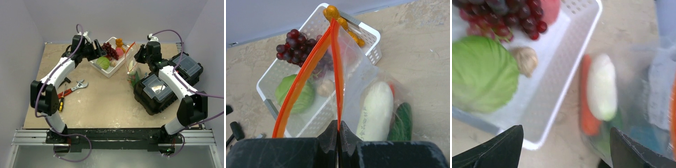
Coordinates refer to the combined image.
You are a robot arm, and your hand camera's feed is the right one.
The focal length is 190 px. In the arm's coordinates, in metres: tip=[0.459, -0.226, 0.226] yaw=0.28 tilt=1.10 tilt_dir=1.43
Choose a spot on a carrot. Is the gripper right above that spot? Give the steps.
Carrot: at (587, 110)
Going straight down, the gripper lands at: (489, 123)
Error right in the picture ~ 0.175 m
Error up in the picture ~ 0.028 m
Picture right, in the arm's axes = (cos(yaw), sin(yaw)) = (cos(0.28), sin(0.28)) = (0.961, 0.276)
Picture up, in the arm's axes = (-sin(yaw), cos(yaw)) = (-0.276, 0.961)
Move = error right * picture right + error up * picture up = 0.175 * (0.961, 0.276) + 0.028 * (-0.276, 0.961) = (0.160, 0.075) m
New position = tip + move = (0.459, -0.226) + (0.160, 0.075) = (0.619, -0.151) m
Length of the move = sqrt(0.160**2 + 0.075**2) = 0.177 m
Lined up (within 0.02 m)? 0.177 >= 0.02, so no
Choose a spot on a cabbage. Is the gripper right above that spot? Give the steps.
Cabbage: at (477, 74)
Going straight down, the gripper lands at: (489, 123)
Error right in the picture ~ -0.039 m
Error up in the picture ~ 0.058 m
Picture right, in the arm's axes = (cos(yaw), sin(yaw)) = (cos(0.28), sin(0.28)) = (0.961, 0.276)
Picture up, in the arm's axes = (-sin(yaw), cos(yaw)) = (-0.276, 0.961)
Move = error right * picture right + error up * picture up = -0.039 * (0.961, 0.276) + 0.058 * (-0.276, 0.961) = (-0.053, 0.045) m
New position = tip + move = (0.459, -0.226) + (-0.053, 0.045) = (0.406, -0.181) m
Length of the move = sqrt((-0.053)**2 + 0.045**2) = 0.070 m
Lined up (within 0.02 m)? 0.070 >= 0.02, so no
